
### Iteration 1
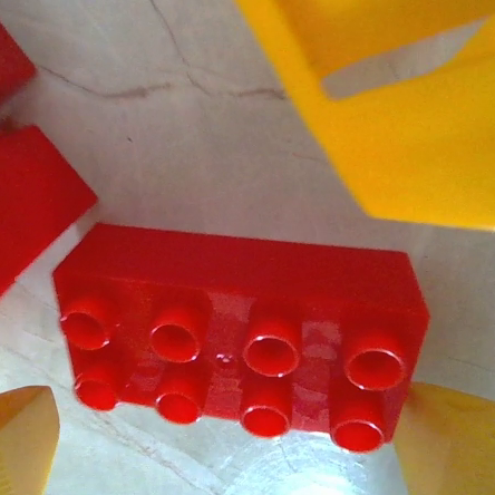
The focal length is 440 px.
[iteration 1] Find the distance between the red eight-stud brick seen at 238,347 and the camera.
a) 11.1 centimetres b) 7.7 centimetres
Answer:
b

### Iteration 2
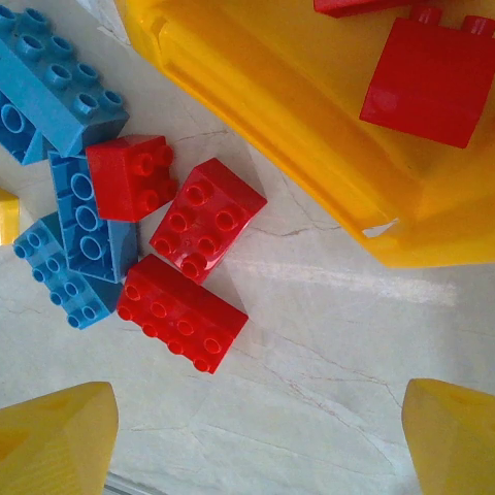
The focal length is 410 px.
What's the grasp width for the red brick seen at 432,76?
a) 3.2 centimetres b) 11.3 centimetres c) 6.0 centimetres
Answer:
a
